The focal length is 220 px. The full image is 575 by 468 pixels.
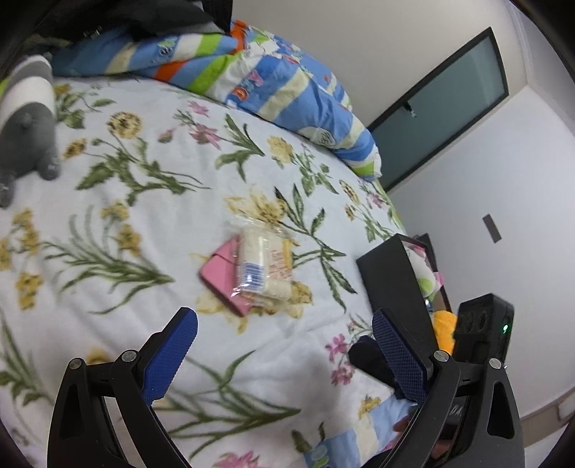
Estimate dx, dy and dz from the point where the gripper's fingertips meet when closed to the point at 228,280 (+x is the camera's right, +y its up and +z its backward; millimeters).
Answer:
(-67, -6, -120)

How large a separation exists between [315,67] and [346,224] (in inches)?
34.13

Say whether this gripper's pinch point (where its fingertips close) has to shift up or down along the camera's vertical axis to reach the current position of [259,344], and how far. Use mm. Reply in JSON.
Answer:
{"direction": "down", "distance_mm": 81}

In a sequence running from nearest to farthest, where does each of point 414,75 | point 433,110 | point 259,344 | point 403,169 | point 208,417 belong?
point 208,417
point 259,344
point 414,75
point 433,110
point 403,169

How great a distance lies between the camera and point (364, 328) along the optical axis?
36.8cm

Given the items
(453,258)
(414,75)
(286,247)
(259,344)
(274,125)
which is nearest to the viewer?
(259,344)

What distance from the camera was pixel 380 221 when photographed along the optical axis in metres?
0.66

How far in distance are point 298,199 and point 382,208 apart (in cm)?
42.7

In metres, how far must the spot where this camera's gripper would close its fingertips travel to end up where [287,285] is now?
0.15

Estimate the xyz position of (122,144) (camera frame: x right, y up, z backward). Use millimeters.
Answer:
(-257, 158, -250)

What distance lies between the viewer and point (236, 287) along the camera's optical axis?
0.25 meters

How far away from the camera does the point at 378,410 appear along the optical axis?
0.930 ft

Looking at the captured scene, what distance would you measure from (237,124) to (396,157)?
1.72m

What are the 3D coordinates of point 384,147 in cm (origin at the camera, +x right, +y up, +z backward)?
(81.0, 80.3, -156.3)

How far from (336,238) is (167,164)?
1.135ft

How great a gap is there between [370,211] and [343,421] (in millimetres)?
576

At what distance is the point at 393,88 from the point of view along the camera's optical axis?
3.486 feet

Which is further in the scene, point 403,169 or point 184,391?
point 403,169

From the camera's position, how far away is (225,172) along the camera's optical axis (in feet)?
1.16

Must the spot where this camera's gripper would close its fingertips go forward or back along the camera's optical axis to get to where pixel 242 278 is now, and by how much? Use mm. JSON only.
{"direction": "forward", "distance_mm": 110}

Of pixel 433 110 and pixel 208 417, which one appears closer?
pixel 208 417

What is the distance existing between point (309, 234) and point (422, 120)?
1.69 m

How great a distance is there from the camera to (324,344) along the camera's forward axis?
11.65 inches

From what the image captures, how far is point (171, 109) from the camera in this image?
350 mm

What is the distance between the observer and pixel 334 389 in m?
0.26

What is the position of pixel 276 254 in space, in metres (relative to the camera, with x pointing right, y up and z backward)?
(-0.012, -0.011, -0.286)

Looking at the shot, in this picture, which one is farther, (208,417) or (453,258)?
(453,258)
